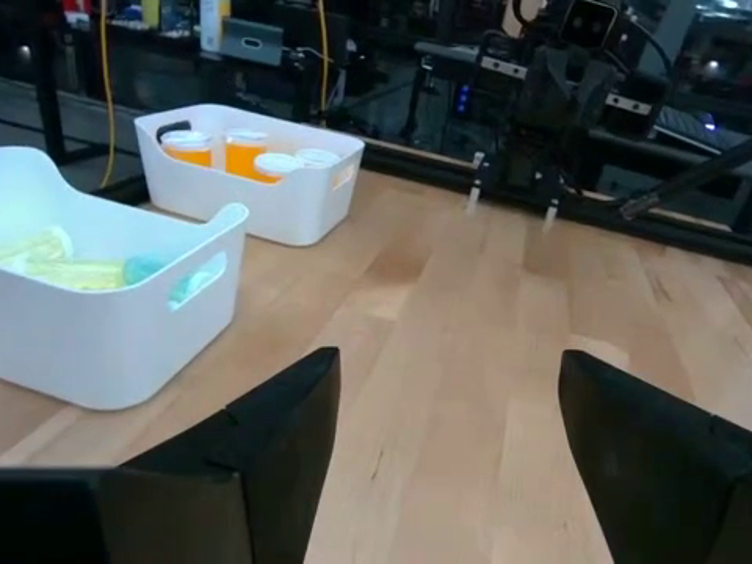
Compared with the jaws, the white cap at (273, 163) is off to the left.
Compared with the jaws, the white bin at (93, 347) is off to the left.
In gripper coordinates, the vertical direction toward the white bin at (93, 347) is down.
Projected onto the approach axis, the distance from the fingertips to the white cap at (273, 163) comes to 37.7 cm.
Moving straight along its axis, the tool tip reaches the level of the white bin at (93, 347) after 13.1 cm.
